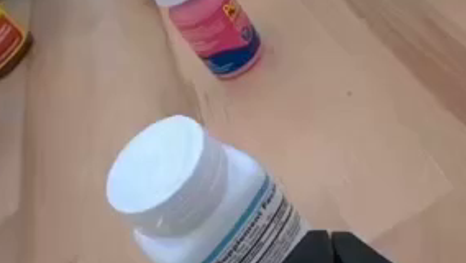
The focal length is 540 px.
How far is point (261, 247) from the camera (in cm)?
18.8
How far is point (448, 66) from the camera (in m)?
0.26
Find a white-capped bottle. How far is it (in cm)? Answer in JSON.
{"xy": [209, 211], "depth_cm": 17.4}
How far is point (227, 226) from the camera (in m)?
0.18
